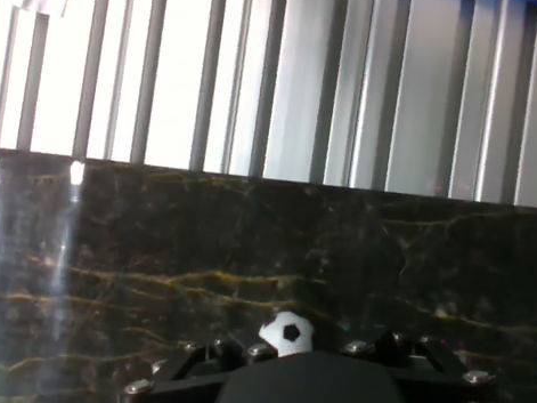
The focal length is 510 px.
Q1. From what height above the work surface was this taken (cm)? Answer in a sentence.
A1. The lens's height over the work surface is 33.0 cm.

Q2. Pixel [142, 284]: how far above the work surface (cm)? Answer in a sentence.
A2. Pixel [142, 284] is 0.0 cm above the work surface.

